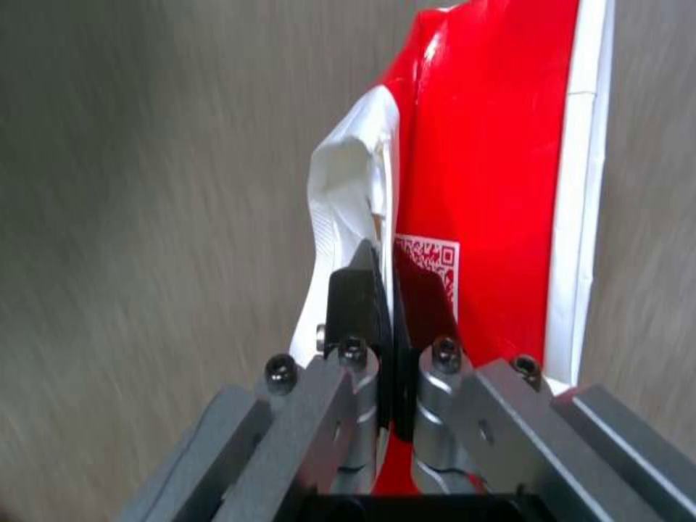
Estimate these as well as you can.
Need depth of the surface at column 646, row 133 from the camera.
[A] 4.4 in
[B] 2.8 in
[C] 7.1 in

C

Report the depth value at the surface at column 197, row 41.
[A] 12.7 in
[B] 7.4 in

B

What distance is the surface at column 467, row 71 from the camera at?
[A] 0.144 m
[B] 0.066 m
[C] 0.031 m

A

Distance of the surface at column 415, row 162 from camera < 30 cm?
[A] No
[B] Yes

B

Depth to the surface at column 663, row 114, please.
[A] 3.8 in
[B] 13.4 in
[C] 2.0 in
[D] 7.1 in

D

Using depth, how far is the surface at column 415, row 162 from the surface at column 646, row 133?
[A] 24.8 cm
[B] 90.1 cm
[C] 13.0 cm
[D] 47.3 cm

C

